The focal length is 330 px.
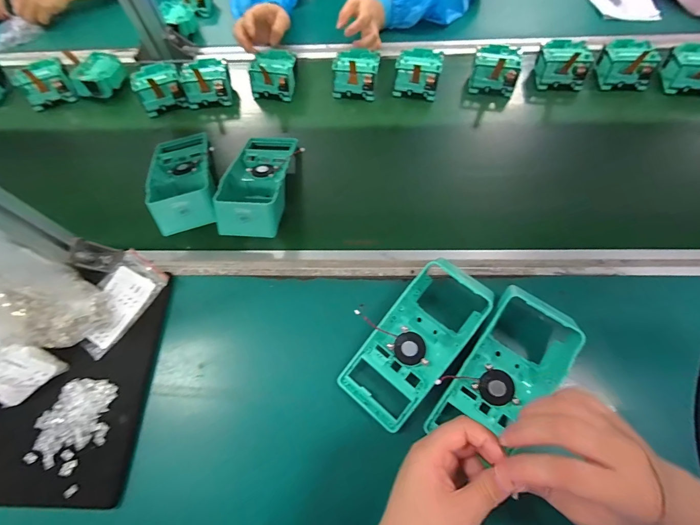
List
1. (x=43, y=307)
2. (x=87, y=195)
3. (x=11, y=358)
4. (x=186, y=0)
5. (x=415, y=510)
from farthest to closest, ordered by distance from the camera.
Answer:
(x=186, y=0) → (x=87, y=195) → (x=43, y=307) → (x=11, y=358) → (x=415, y=510)

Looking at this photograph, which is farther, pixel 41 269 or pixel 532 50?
pixel 532 50

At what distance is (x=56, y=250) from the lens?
1.288 feet

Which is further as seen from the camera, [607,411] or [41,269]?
[41,269]

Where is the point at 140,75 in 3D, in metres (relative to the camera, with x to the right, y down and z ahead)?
(-0.359, -0.321, 0.559)

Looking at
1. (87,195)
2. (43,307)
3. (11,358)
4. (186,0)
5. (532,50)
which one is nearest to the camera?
(11,358)

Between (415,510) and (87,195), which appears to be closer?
(415,510)

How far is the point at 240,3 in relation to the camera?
608 millimetres

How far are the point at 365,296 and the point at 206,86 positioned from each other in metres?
0.46

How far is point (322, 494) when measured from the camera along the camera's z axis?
35.7 centimetres

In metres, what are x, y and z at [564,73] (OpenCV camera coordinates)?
(0.354, -0.313, 0.539)

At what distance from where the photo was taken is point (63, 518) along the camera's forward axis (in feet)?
1.05

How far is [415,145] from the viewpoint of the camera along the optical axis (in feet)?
2.11

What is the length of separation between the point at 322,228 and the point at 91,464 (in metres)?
0.50

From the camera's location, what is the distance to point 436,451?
0.748 ft

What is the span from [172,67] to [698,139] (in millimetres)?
899

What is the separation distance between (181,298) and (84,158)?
28.3 centimetres

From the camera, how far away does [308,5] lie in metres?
0.73

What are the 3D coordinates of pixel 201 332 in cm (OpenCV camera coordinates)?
(-17.7, 8.4, 39.0)

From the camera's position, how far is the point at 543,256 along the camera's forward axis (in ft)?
1.39

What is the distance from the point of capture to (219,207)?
1.390ft

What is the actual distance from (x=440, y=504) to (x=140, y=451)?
0.32 meters

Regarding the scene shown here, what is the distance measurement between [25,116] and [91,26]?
32.0 cm
